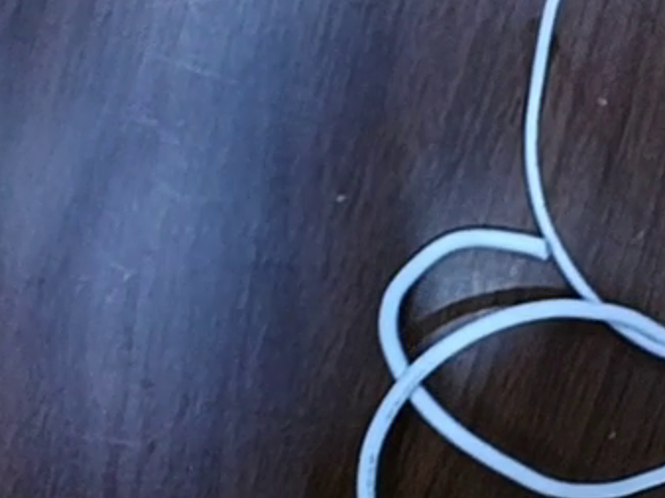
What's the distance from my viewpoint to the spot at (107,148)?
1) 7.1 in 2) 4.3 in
2
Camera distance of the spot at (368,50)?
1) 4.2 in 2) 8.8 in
1
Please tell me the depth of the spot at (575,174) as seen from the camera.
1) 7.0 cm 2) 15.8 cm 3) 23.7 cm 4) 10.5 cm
4
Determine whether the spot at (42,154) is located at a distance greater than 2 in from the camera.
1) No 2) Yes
2
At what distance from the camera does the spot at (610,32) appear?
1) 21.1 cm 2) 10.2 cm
2
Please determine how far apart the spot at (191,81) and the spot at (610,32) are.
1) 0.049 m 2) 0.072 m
2
